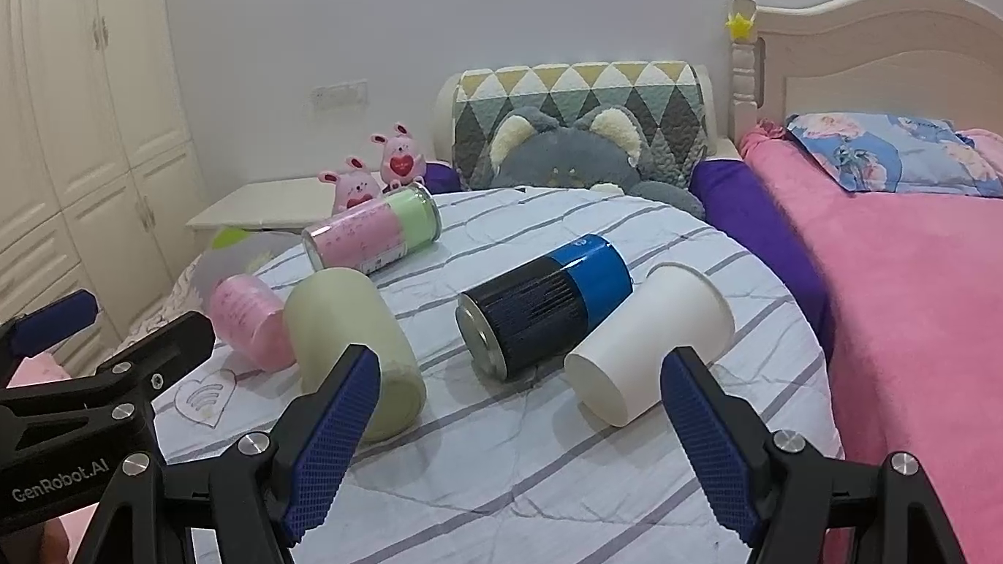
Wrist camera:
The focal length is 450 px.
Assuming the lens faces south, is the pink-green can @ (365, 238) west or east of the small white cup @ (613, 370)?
East
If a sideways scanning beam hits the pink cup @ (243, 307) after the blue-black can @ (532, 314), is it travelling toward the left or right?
Left
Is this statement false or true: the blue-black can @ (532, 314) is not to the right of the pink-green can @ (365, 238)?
False
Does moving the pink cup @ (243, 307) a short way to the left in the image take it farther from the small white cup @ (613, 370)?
Yes
